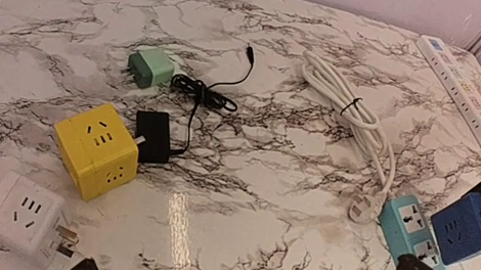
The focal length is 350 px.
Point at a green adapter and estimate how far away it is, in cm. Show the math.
Position in the image: (150, 66)
Endpoints: (130, 72), (171, 62)
Span in pixels = sqrt((171 - 130)^2 + (72 - 62)^2) = 42 px
Real span ≈ 5.1 cm
Depth = focal length * real span / span in pixels = 350 * 5.1 / 42 = 42.5 cm
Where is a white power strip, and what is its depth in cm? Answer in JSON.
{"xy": [480, 120], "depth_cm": 57.1}
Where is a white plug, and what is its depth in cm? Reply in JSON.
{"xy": [24, 215], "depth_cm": 21.6}
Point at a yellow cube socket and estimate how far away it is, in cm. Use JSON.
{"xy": [98, 148], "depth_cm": 27.4}
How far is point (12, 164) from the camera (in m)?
0.289
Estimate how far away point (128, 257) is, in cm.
27.8
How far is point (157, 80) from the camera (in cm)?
40.0
